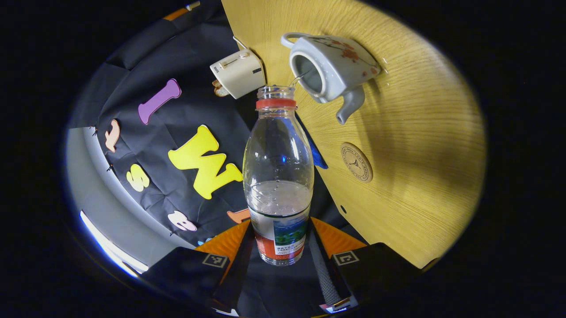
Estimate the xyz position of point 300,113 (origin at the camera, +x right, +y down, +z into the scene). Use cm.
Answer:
(5.4, -16.6, 39.5)

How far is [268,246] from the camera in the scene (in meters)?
0.111

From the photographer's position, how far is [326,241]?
0.090m

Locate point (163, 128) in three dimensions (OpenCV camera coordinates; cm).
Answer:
(-64.5, -21.0, 54.5)

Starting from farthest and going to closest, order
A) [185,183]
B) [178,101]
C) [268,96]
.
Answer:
1. [185,183]
2. [178,101]
3. [268,96]

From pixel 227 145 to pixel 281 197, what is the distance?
0.563m

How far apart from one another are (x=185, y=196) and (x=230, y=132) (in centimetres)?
52.8

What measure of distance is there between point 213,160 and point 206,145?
88 millimetres

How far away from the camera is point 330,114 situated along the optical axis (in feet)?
0.814

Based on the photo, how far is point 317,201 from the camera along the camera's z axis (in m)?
0.733

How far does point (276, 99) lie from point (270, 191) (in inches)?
2.85

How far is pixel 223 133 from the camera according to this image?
576 mm

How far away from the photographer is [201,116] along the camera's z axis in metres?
0.551

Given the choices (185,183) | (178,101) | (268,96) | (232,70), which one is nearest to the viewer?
(268,96)

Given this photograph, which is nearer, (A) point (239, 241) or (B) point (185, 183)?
(A) point (239, 241)

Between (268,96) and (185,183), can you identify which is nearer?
(268,96)

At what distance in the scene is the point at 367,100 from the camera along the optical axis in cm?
13.4

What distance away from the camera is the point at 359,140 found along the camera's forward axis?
205 millimetres

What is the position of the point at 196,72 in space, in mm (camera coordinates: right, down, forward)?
(-449, -533, 488)

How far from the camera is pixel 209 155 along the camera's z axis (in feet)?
1.962

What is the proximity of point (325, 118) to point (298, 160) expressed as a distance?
22.6 centimetres

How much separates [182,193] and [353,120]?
35.06 inches

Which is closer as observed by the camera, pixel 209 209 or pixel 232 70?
pixel 232 70
